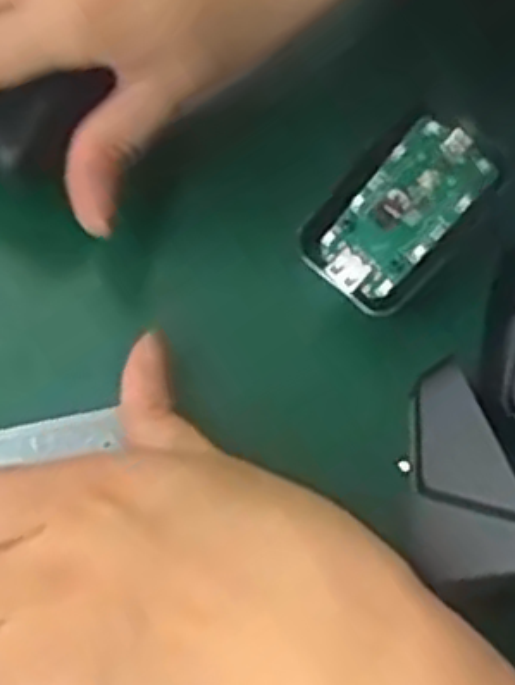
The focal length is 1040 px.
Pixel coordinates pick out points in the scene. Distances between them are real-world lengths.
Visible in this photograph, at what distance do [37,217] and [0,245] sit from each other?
0.051ft

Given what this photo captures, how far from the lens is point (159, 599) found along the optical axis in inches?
10.34

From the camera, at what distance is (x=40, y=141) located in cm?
32.8

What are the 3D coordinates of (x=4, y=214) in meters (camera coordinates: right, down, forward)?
(-0.089, -0.046, 0.371)

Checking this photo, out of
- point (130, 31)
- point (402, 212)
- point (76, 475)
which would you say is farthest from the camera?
point (402, 212)

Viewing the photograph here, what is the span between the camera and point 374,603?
0.257 metres

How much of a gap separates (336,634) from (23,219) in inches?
7.42

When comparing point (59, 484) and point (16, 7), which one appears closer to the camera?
point (59, 484)

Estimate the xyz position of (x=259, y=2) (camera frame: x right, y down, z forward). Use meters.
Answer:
(0.000, -0.106, 0.313)

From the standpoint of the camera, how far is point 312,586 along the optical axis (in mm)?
259

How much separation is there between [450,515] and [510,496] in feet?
0.060

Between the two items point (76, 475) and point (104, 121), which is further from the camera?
point (104, 121)

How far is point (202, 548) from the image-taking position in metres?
0.264

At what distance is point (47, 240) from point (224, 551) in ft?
0.485

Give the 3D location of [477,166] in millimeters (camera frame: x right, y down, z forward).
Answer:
(73, -58, 337)

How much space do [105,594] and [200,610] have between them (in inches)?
0.93

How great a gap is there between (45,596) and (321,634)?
68 mm

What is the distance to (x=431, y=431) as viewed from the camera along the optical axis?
11.99 inches

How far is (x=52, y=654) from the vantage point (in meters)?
0.265

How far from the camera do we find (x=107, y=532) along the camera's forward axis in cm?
26.9

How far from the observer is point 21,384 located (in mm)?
342

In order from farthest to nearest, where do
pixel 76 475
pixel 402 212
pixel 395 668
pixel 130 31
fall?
pixel 402 212 → pixel 130 31 → pixel 76 475 → pixel 395 668

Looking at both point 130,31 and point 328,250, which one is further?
point 328,250
